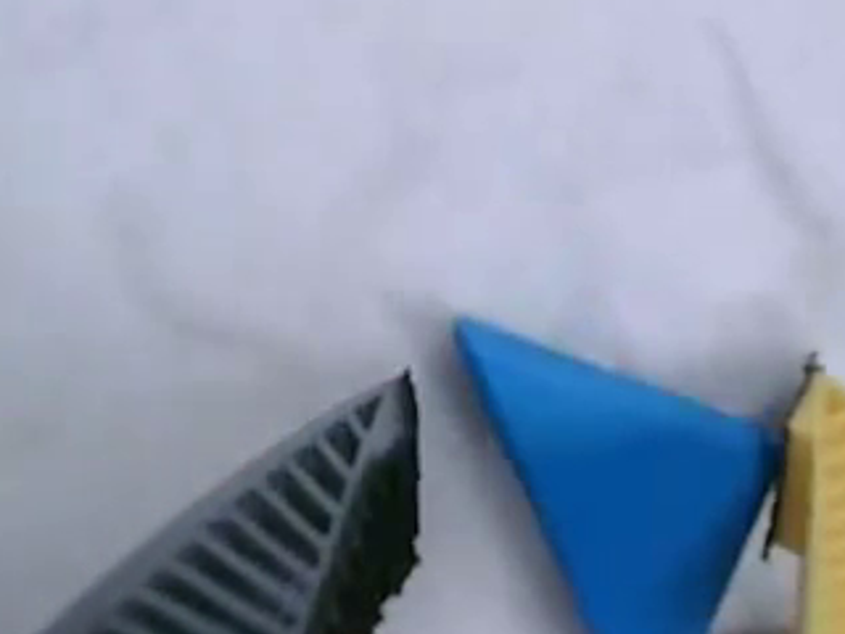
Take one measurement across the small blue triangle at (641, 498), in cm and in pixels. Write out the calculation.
True span ≈ 2.5 cm
Edge pixels: (547, 541), (782, 434)
Span in pixels = √((782 - 547)² + (541 - 434)²) = 258 px
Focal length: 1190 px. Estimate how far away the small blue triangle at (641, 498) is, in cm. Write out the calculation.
Distance from the camera = focal length × true span / span in pixels = 1190 × 2.5 / 258 = 11.5 cm
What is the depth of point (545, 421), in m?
0.111
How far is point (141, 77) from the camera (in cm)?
11.5
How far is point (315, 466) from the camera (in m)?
0.110
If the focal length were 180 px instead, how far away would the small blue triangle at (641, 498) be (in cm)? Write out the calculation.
Distance from the camera = focal length × true span / span in pixels = 180 × 2.5 / 258 = 1.7 cm
